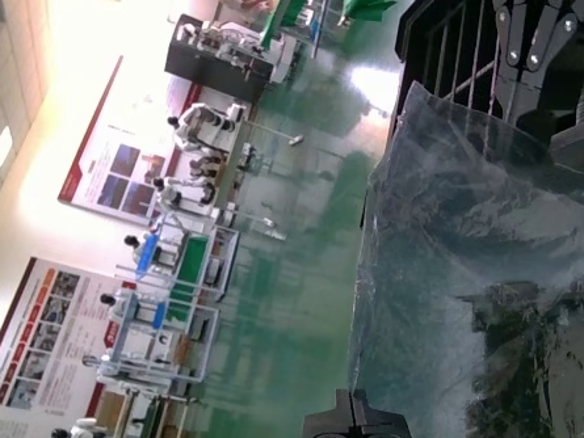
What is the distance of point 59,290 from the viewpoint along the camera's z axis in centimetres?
678.3

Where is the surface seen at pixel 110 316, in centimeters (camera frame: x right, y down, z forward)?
(-219.5, 119.1, 644.0)

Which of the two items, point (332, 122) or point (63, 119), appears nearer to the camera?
point (332, 122)

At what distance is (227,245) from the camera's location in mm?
6494

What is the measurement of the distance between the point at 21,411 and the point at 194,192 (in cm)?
336.0

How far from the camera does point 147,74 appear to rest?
7557mm

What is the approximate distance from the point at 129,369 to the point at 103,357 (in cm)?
52.0

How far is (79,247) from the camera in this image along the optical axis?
22.732 feet

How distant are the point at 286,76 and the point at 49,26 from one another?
121.58 inches

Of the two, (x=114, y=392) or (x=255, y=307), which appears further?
(x=114, y=392)

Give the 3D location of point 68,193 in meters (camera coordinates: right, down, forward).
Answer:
(-2.933, -0.339, 7.011)

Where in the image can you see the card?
[532, 404]

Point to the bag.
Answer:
[492, 286]

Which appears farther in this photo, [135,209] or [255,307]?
[135,209]

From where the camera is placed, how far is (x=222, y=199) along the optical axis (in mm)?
4932

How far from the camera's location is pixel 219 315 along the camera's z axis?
6232 mm

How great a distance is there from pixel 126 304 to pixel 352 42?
4040 millimetres

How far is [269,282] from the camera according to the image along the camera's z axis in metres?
4.651

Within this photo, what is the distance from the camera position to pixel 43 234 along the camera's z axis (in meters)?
6.883
